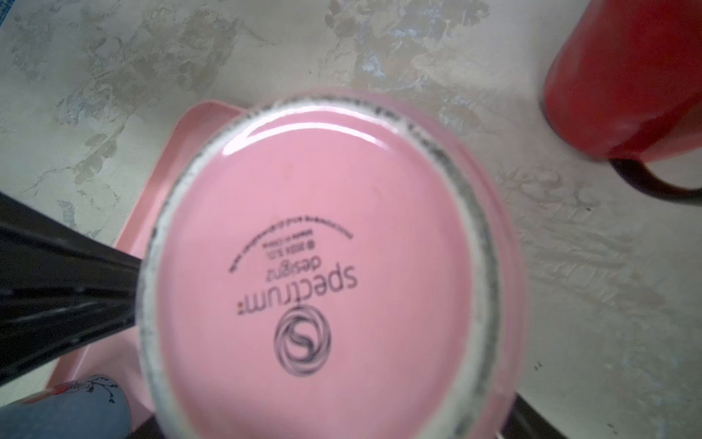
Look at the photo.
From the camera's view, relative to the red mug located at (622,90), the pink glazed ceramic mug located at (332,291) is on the left.
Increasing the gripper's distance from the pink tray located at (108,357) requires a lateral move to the right.
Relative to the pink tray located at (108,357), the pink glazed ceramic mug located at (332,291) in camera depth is closer.
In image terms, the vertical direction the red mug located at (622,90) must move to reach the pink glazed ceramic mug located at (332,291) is down.
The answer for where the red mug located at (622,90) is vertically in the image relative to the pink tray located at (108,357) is up.
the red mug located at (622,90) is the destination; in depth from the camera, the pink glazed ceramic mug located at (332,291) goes farther
